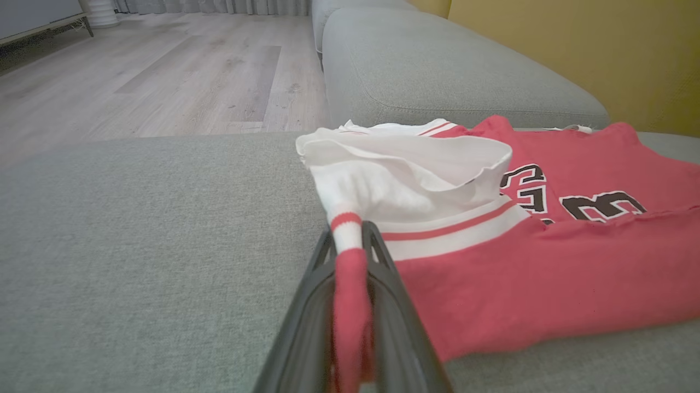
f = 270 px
How far does the camera sit from the yellow wall seen at (601, 49), in centimeters?
Answer:
59.2
Point (301, 15) farther than point (355, 79) by, in centimeters?
Answer:
231.3
Who's farther from the camera here, point (89, 217) or point (81, 367)?
Answer:
point (89, 217)
Tell me if point (560, 113) is farther away than point (624, 221).
Answer:
yes
In this picture, how far from the camera is point (193, 156), in centimeters?
Answer:
25.2
Now find how far the yellow wall seen at (601, 49) is from point (355, 79). (in centimeters)
Answer:
59.1
What's the 3D distance point (560, 113) to point (81, 367), in centimeters?
Answer:
71.0
